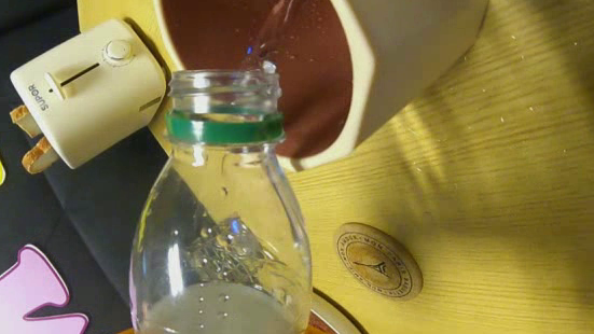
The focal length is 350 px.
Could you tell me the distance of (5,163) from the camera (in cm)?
54.5

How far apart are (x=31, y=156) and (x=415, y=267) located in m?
0.480

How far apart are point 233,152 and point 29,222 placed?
2.218 ft

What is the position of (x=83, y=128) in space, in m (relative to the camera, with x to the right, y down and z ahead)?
(-0.232, -0.053, 0.337)

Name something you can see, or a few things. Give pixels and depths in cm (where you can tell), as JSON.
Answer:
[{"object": "clear bottle", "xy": [221, 292]}, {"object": "table", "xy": [562, 238]}, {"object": "cup", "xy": [318, 29]}, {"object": "round coaster", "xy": [376, 261], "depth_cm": 34.9}]

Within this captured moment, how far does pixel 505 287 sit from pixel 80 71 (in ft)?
1.531

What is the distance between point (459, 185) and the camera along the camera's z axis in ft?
0.709

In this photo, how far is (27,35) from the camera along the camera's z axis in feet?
2.114

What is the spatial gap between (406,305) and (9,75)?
93.5 cm

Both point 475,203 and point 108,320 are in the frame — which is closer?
point 475,203

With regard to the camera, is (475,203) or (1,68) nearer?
(475,203)

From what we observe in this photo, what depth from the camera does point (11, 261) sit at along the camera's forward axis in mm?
493

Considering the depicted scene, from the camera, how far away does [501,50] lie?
0.139 m

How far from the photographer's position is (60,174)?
1.924ft

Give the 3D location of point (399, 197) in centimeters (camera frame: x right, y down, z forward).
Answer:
(8.2, 2.6, 27.2)

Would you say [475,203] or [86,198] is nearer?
[475,203]

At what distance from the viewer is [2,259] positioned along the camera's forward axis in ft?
1.594

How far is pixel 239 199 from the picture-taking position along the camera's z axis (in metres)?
0.090
